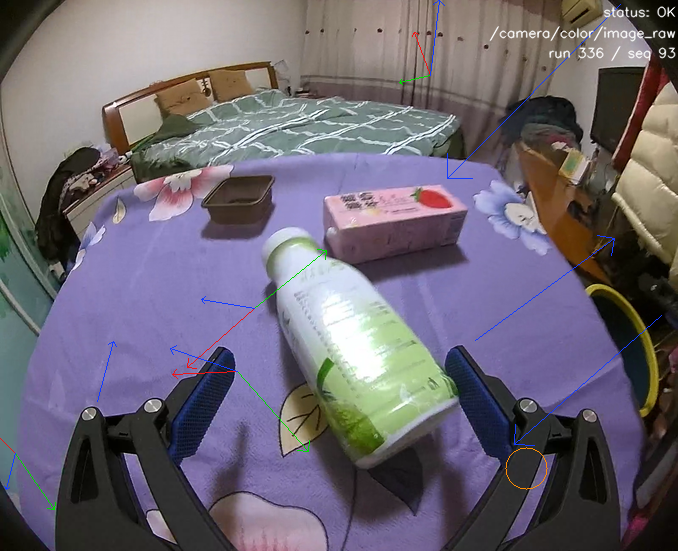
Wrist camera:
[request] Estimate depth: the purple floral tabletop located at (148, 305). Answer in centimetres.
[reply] 17.7 centimetres
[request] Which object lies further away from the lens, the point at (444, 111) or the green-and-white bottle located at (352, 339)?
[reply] the point at (444, 111)
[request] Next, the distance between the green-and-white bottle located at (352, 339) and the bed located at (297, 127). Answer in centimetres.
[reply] 131.3 centimetres
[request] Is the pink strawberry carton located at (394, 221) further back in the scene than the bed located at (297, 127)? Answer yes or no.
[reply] no
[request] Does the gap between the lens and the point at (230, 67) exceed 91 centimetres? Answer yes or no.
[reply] yes
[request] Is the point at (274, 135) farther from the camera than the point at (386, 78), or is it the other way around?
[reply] the point at (386, 78)
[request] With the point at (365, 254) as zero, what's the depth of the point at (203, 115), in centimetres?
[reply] 129.8 centimetres
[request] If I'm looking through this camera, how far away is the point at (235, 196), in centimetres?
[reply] 27.7 centimetres
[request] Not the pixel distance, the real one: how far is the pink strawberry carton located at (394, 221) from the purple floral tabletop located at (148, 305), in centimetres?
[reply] 21.2 centimetres
